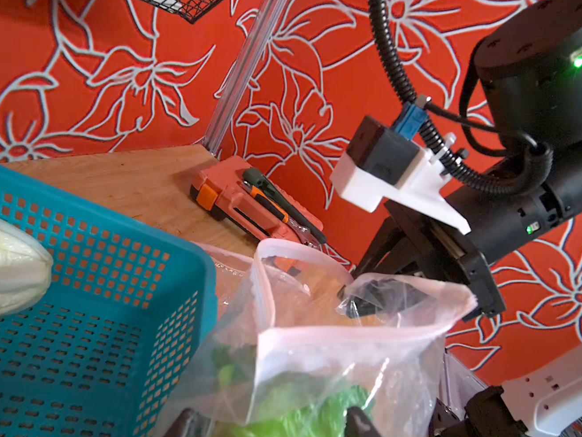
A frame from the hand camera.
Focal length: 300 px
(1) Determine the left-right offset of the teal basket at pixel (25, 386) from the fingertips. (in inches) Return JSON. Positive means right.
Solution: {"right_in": -8}
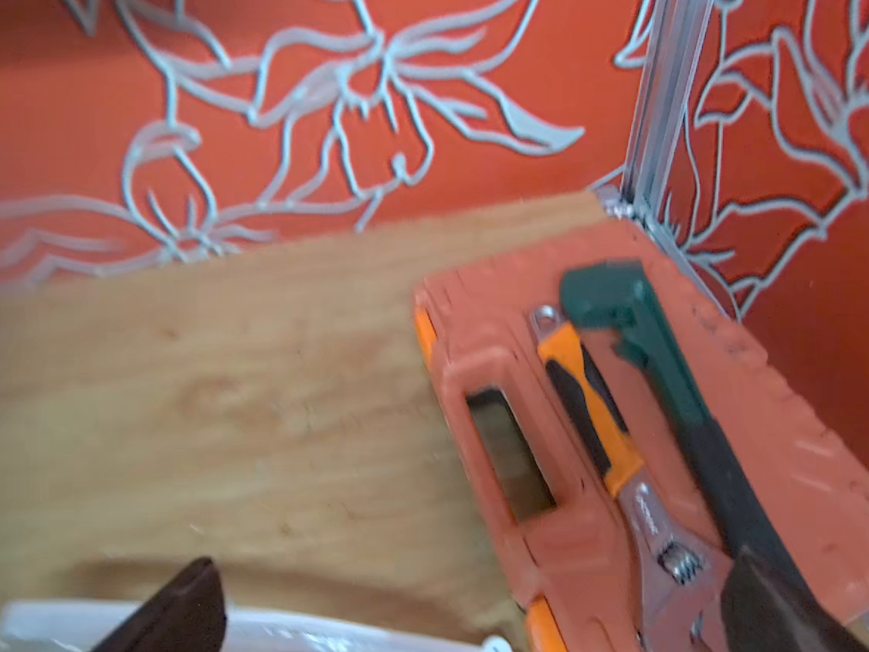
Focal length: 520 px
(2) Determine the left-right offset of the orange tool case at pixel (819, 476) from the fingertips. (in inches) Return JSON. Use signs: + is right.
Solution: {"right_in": 7}
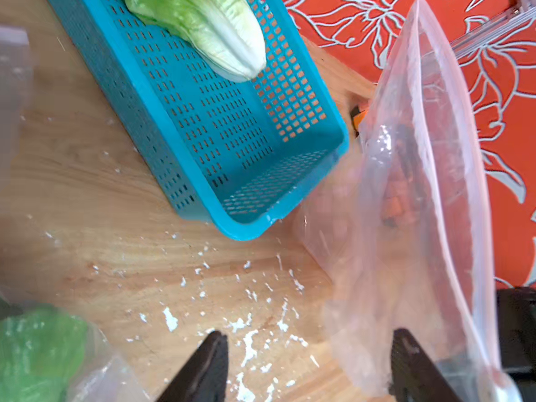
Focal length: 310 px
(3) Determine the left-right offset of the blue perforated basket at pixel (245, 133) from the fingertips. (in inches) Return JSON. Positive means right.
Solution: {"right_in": -3}
